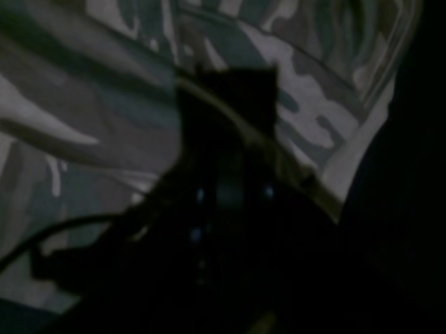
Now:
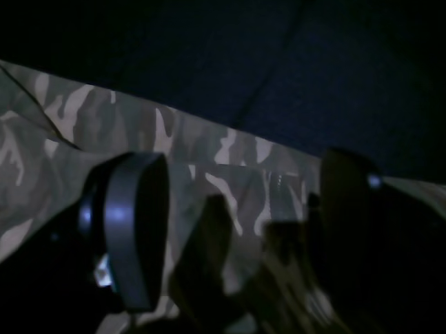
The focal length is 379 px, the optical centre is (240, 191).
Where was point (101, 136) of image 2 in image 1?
out of view
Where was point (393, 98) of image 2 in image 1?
out of view
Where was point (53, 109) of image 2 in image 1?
out of view
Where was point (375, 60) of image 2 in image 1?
out of view
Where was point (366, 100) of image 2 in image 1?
out of view
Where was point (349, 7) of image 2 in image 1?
out of view
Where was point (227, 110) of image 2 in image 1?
out of view
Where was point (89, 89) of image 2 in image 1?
out of view
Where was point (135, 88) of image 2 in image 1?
out of view
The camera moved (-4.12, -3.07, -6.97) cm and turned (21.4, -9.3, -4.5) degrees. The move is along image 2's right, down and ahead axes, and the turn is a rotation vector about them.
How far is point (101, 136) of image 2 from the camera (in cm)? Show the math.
Match in image 1: out of view, so can't triangulate
Depth by eye ≈ 25.7 cm
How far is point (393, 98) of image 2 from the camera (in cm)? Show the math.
Match in image 1: out of view, so can't triangulate
Depth by eye ≈ 29.0 cm
